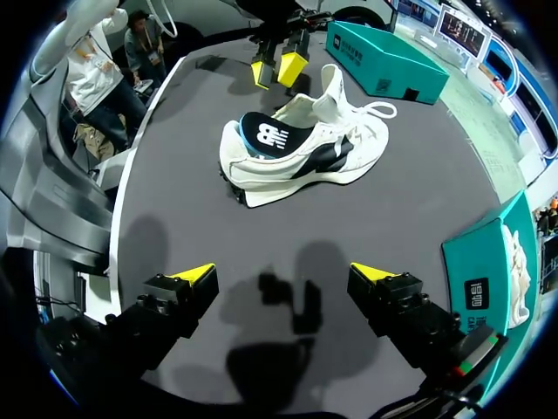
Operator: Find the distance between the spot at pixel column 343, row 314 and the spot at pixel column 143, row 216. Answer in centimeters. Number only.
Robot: 37.8
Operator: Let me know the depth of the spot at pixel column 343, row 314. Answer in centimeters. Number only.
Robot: 21.0
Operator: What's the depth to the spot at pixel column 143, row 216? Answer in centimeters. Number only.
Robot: 27.8
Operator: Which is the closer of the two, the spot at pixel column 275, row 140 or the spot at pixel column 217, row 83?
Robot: spot at pixel column 275, row 140
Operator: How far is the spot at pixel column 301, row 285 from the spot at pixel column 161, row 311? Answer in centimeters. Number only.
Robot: 20.6
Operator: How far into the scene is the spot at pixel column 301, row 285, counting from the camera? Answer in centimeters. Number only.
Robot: 23.1
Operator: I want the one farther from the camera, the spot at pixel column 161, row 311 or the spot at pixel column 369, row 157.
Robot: spot at pixel column 369, row 157
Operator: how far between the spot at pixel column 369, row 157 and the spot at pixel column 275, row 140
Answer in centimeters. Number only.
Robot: 15.6
